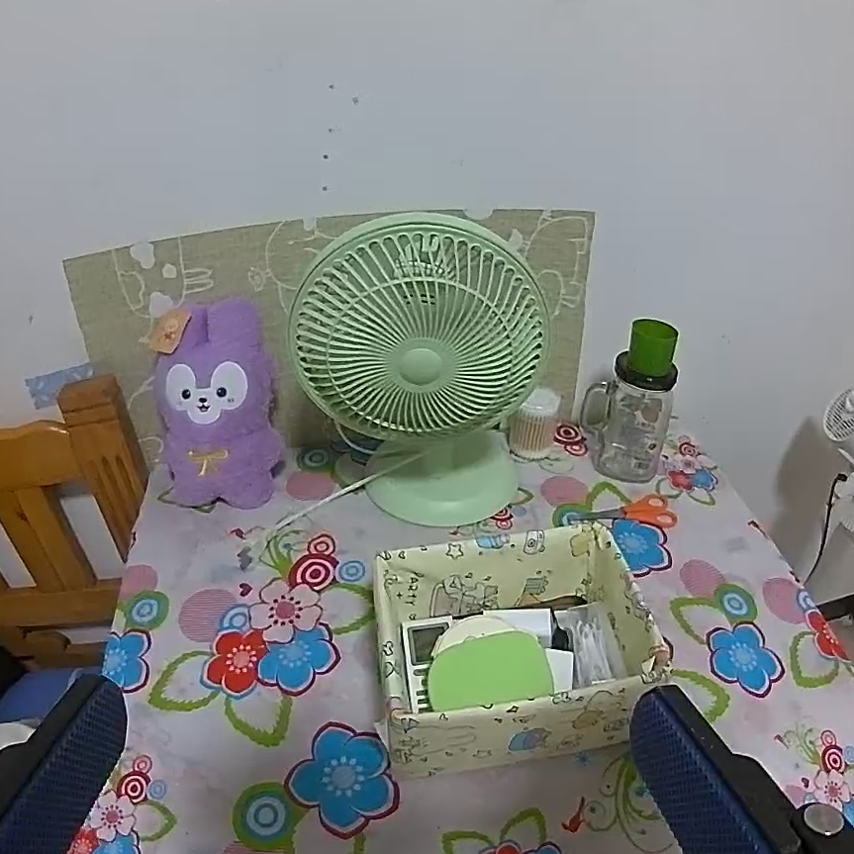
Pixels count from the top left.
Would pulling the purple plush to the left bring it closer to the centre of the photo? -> no
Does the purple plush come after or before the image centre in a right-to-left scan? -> after
